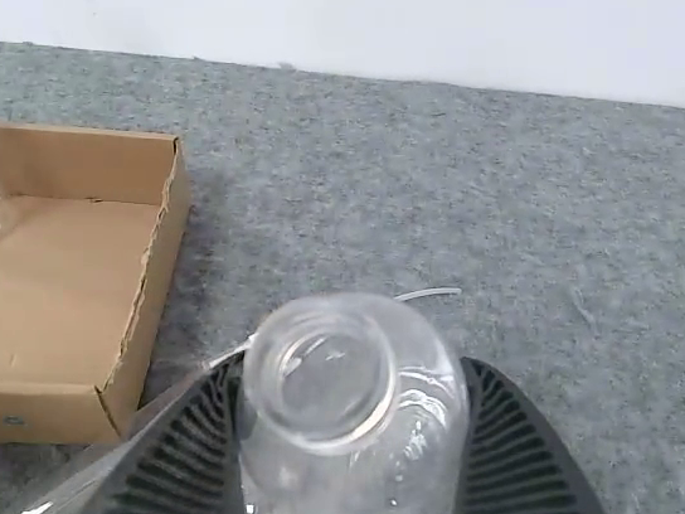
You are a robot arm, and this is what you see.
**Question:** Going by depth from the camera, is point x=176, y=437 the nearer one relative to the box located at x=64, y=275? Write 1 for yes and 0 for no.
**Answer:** 1

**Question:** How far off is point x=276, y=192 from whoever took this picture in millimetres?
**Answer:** Roughly 342 mm from the viewpoint.

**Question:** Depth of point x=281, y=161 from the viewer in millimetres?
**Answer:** Point x=281, y=161 sits about 358 mm away.

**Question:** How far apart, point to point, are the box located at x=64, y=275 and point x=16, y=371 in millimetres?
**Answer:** The distance is about 54 mm.

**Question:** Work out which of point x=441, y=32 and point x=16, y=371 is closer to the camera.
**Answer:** Point x=16, y=371, I think.

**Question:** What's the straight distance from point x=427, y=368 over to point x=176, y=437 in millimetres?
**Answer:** Estimated: 48 mm.

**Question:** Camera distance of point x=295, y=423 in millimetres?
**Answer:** It's about 107 mm away.

